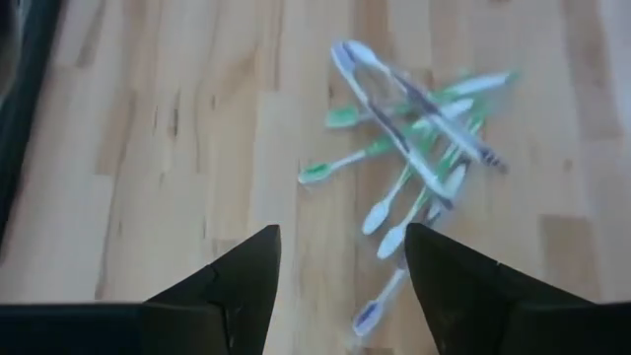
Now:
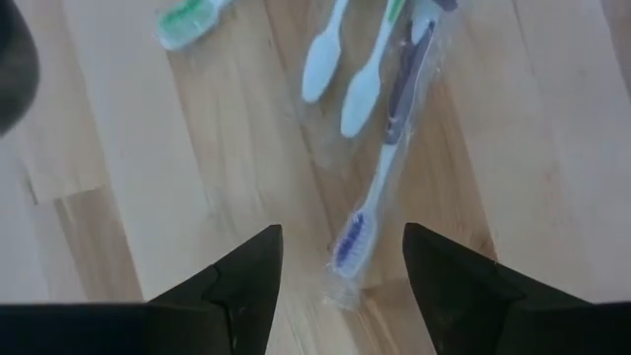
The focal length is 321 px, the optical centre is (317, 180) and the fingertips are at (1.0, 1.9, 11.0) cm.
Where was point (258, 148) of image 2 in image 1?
[329, 249]
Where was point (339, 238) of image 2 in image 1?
[359, 313]
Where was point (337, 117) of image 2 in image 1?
[377, 246]
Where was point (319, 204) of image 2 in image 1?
[353, 290]
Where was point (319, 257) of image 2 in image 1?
[345, 321]
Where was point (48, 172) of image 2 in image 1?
[216, 222]
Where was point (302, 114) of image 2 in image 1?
[358, 239]
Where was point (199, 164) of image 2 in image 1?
[295, 246]
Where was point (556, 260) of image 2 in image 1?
out of view
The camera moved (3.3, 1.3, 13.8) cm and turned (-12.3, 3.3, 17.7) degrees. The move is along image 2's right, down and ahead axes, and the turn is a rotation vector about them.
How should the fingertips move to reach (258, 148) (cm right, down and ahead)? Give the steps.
In image 1: (329, 249)
Lens distortion: small
Without the rotation = (329, 249) rotated by (12.3, -3.3, -17.7) degrees = (320, 176)
Parallax in x = 320 − 258 = 62 px
Pixels from centre = 320 − 317 = 3 px
Depth = (focal length × move right − pixels from centre × move ahead) ÷ parallax = (321 × 3.3 − 3 × 13.8) ÷ 62 = (1059.3 − 41.4) ÷ 62 = 1017.9 ÷ 62 = 16.4 cm
Right of the camera = (x − centre x) × depth ÷ focal length = (258 − 317) × 16.4 ÷ 321 = -3.0 cm
Down from the camera = (y − centre y) × depth ÷ focal length = (148 − 180) × 16.4 ÷ 321 = -1.6 cm
Offset = (right, down, depth) − fingertips = (-3.0, -1.6, 16.4) − (1.0, 1.9, 11.0) = (-4.0, -3.5, 5.4) cm
Is that point where the fingertips would close? no
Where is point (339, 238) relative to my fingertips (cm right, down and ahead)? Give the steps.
In image 1: (359, 313)
Lens distortion: small
Without the rotation = (359, 313) rotated by (12.3, -3.3, -17.7) degrees = (364, 223)
Parallax in x = 364 − 339 = 25 px
Pixels from centre = 364 − 317 = 47 px
Depth = (focal length × move right − pixels from centre × move ahead) ÷ parallax = (321 × 3.3 − 47 × 13.8) ÷ 25 = (1059.3 − 648.6) ÷ 25 = 410.7 ÷ 25 = 16.4 cm
Right of the camera = (x − centre x) × depth ÷ focal length = (339 − 317) × 16.4 ÷ 321 = 1.1 cm
Down from the camera = (y − centre y) × depth ÷ focal length = (238 − 180) × 16.4 ÷ 321 = 3.0 cm
Offset = (right, down, depth) − fingertips = (1.1, 3.0, 16.4) − (1.0, 1.9, 11.0) = (0.1, 1.1, 5.4) cm
Is that point where the fingertips would close? no
